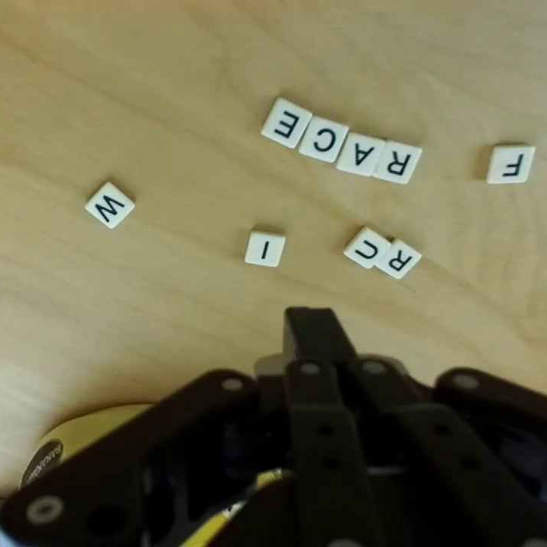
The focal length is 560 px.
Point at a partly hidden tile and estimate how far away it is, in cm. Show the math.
Position in the image: (399, 156)
Endpoints: (391, 181), (404, 143)
Size in the image = √((404 - 391)² + (181 - 143)²) = 40 px
Actual size ≈ 1.9 cm
Distance = focal length × actual size / size in the image = 560 × 1.9 / 40 = 26.6 cm
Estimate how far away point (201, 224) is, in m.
0.296
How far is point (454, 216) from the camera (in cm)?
29.4
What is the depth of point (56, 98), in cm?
26.1
